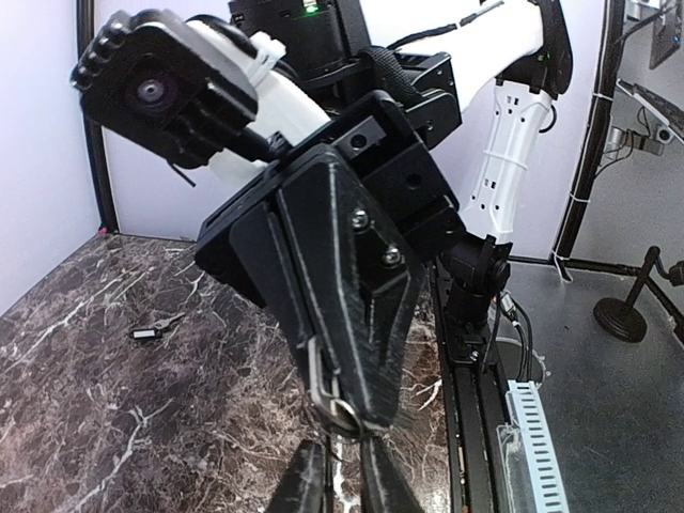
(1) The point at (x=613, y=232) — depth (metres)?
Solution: Approximately 0.656 metres
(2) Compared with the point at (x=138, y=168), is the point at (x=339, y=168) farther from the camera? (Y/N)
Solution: N
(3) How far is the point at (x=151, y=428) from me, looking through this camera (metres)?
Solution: Approximately 0.336 metres
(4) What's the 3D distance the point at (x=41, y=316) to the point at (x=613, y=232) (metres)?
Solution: Approximately 1.133 metres
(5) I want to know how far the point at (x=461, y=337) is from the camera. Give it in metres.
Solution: Approximately 0.475 metres
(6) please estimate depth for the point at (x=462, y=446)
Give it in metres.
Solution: Approximately 0.343 metres
